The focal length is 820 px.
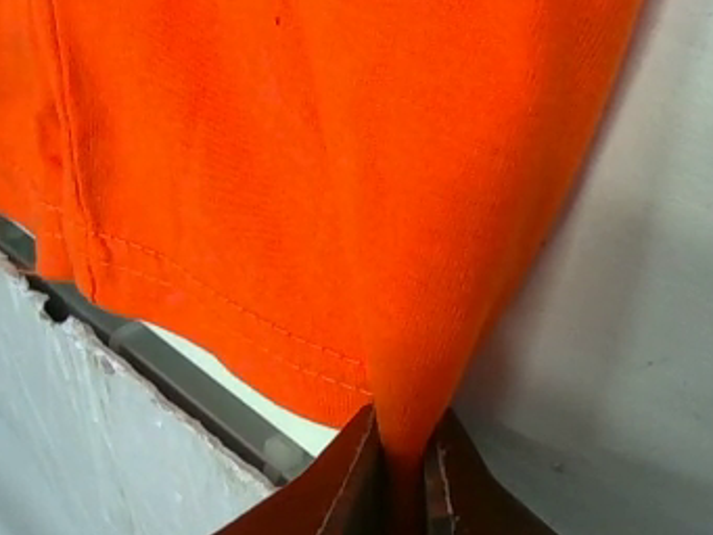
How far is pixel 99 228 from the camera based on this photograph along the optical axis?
0.191 meters

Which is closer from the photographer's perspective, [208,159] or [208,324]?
[208,159]

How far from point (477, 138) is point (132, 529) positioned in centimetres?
22.3

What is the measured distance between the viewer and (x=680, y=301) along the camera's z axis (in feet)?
0.338

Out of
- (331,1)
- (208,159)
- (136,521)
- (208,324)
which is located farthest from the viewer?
(136,521)

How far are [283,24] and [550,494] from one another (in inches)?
3.47

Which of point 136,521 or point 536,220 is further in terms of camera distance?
point 136,521

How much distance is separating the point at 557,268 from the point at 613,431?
27 mm

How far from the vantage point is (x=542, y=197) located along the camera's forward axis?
11.1 centimetres

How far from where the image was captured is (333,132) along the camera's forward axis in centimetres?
12.9

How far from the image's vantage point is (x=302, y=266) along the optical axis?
0.499 feet

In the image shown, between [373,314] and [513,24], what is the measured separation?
0.051 m

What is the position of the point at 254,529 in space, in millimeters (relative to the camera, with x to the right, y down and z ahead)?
(-11, 28, 88)

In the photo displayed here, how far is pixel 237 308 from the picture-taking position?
0.168 metres

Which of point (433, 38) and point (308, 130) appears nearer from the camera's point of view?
point (433, 38)

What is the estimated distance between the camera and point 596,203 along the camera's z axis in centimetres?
10.7

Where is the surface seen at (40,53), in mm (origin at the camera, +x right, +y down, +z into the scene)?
(-64, -43, 178)

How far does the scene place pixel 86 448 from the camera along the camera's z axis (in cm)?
27.7

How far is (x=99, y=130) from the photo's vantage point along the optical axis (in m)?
0.179

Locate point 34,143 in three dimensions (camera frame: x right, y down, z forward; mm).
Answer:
(-73, -28, 197)

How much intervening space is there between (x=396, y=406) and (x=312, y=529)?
4.6 cm

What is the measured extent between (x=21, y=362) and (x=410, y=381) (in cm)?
19.7

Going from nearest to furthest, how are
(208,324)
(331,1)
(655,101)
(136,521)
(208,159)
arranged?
1. (655,101)
2. (331,1)
3. (208,159)
4. (208,324)
5. (136,521)
